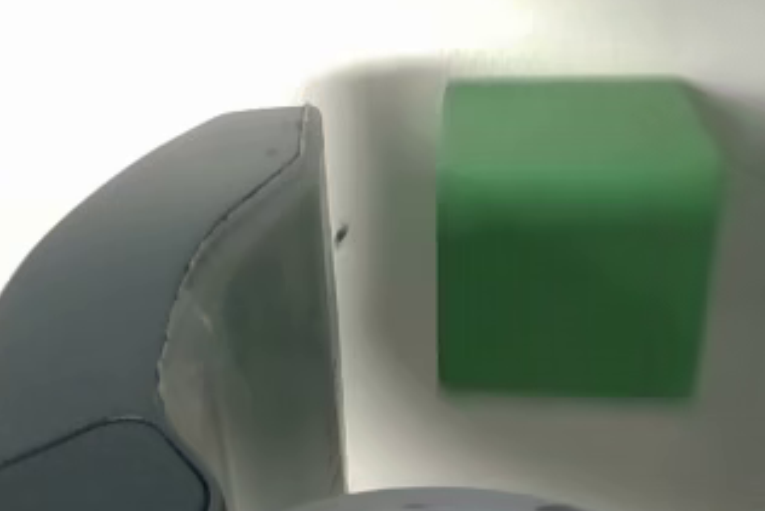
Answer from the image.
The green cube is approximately 4 cm in width.
